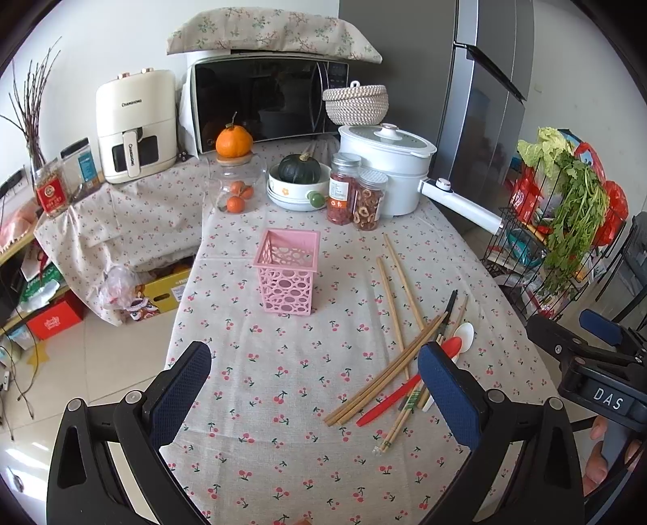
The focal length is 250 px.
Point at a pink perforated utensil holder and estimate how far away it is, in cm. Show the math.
Location: (286, 257)
Edges: (280, 313), (288, 229)
Span in pixels = √((288 - 280)² + (313 - 229)²) = 84 px
Actual span ≈ 12.1 cm
Depth = focal length × actual span / span in pixels = 250 × 12.1 / 84 = 36.0 cm
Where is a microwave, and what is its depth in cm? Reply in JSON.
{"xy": [273, 91], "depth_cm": 52.0}
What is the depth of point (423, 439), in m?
0.23
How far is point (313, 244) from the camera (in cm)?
34.5
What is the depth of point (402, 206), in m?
0.54
